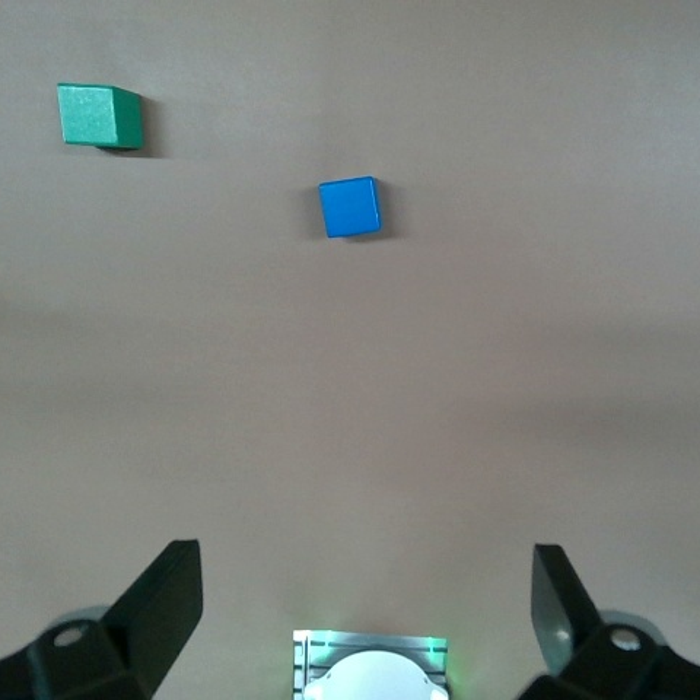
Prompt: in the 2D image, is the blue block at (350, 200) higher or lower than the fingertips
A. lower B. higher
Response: B

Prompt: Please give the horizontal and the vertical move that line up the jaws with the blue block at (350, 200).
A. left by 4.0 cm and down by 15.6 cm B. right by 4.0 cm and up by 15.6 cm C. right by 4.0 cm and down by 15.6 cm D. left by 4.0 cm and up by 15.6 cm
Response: D

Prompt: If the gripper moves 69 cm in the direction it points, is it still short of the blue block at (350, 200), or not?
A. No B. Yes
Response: A

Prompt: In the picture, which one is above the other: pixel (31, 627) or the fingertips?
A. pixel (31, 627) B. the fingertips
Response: B

